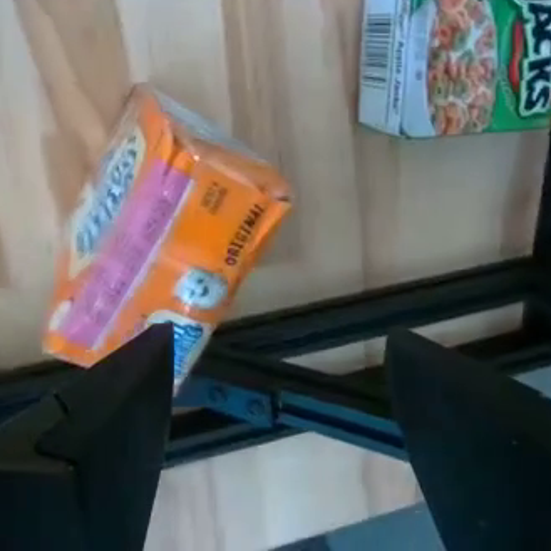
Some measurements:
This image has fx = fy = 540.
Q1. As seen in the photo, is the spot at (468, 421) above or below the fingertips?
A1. The spot at (468, 421) appears below the fingertips in the photo.

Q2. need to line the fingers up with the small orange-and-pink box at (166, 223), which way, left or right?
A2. My answer: left.

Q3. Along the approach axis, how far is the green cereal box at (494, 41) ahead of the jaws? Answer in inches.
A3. Approx. 6.0 in.

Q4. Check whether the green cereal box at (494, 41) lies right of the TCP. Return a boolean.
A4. True

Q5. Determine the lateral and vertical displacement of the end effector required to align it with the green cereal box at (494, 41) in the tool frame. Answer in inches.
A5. You'd move 4.0 in to the right and 2.5 in up.

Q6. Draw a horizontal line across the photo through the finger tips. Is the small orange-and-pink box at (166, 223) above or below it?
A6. In the photo, the small orange-and-pink box at (166, 223) is above the finger tips.

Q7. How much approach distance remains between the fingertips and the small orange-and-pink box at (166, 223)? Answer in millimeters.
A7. Approx. 34 mm.

